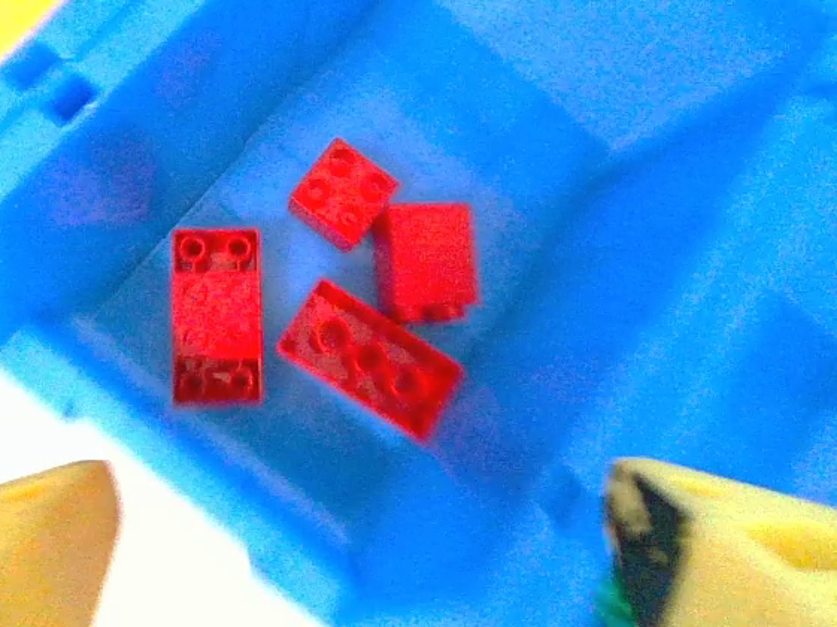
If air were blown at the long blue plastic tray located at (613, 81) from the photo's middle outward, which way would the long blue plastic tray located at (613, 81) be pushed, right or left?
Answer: right
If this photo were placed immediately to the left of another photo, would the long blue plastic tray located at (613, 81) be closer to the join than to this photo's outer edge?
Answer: yes
